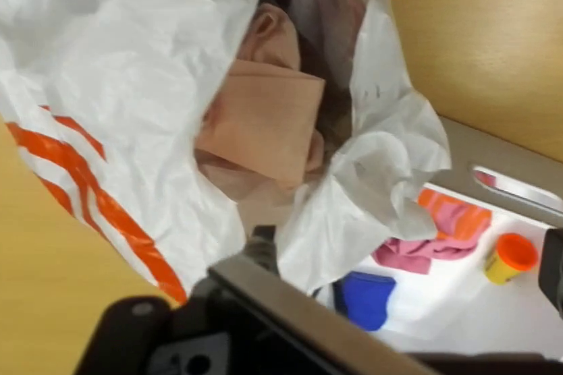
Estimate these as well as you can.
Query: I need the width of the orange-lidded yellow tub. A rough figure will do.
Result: roughly 48 millimeters
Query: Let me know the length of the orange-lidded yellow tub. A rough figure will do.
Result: roughly 68 millimeters
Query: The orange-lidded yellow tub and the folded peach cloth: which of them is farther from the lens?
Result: the orange-lidded yellow tub
